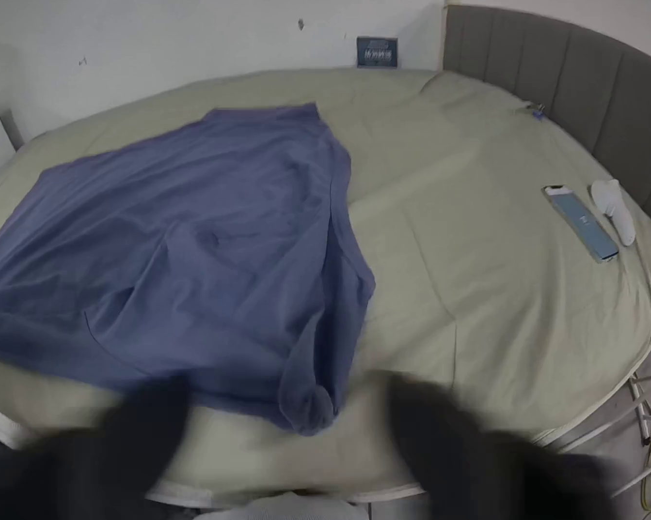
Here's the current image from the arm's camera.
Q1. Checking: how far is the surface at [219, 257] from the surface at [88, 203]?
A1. 268 millimeters

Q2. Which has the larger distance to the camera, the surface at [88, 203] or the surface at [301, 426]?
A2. the surface at [88, 203]

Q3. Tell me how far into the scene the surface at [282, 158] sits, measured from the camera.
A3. 336 millimeters

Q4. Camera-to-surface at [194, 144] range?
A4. 372 millimeters

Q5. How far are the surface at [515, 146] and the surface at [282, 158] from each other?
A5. 391 millimeters

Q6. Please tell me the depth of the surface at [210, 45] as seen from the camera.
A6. 792 millimeters

